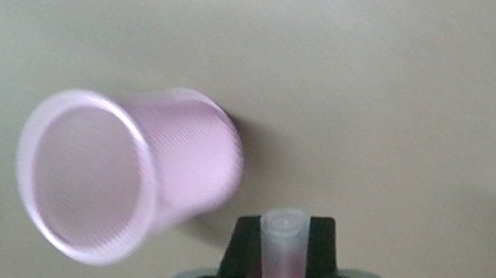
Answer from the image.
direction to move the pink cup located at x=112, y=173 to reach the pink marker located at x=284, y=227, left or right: right
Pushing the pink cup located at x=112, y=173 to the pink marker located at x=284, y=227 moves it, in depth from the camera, closer
